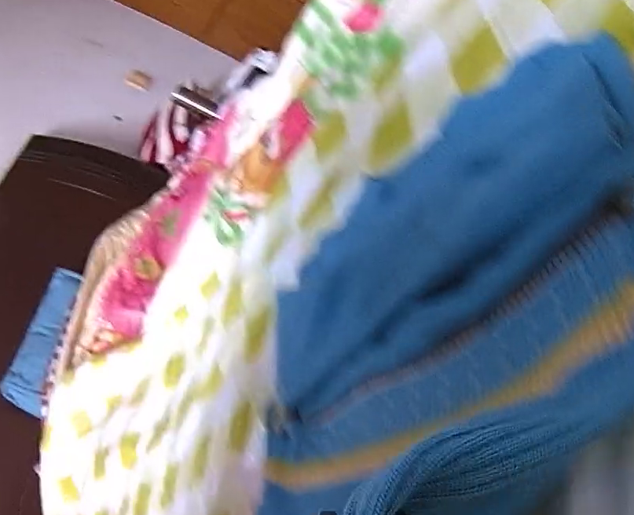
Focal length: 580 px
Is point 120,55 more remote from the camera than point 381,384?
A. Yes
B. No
A.
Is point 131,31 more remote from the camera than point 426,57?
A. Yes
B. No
A.
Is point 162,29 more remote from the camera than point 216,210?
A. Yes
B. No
A.
